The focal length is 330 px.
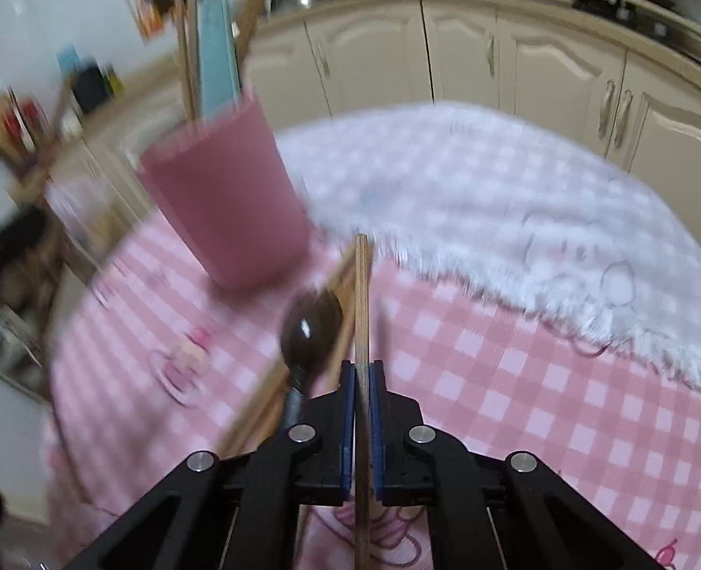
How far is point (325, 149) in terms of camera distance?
0.289 meters

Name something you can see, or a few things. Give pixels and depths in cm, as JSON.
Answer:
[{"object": "white fringed cloth", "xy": [492, 201], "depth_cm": 20.2}, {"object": "cup", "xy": [224, 196], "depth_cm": 15.4}, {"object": "dark spoon", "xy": [309, 328], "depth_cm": 16.5}, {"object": "pink checked cloth", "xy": [545, 413], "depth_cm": 12.3}]

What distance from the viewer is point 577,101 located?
0.527m

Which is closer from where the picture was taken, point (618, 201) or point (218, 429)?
point (218, 429)

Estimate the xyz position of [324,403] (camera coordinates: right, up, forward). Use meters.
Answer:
(-0.008, -0.036, 0.095)

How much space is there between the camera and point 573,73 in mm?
490

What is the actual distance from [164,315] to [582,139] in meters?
0.859

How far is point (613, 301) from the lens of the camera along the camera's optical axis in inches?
5.49

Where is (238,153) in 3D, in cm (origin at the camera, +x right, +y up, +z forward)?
(-5.6, 6.4, 14.6)

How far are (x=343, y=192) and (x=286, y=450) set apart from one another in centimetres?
20.4

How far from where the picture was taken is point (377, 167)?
0.253 meters

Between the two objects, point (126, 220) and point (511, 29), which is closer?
point (511, 29)

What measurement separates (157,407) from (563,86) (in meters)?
0.904

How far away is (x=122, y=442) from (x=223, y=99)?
22.6 centimetres

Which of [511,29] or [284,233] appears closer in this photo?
[284,233]

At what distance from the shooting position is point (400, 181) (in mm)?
235

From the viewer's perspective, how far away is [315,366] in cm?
16.0

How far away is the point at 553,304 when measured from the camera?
0.480 ft
